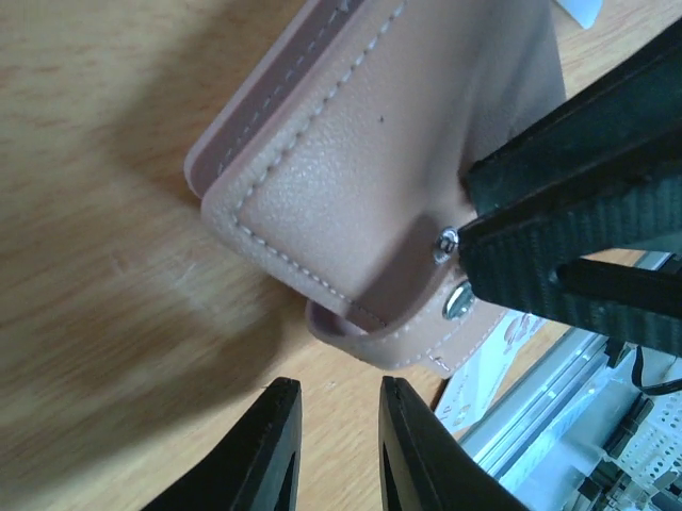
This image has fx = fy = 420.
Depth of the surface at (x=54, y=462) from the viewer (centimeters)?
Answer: around 7.5 centimeters
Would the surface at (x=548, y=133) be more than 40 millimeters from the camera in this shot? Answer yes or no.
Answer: yes
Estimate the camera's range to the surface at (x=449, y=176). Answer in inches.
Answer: around 3.2 inches
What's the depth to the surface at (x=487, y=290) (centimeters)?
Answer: around 7.4 centimeters
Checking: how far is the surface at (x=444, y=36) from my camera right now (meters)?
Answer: around 0.066 meters
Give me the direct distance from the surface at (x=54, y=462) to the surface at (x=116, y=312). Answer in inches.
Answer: around 1.2 inches
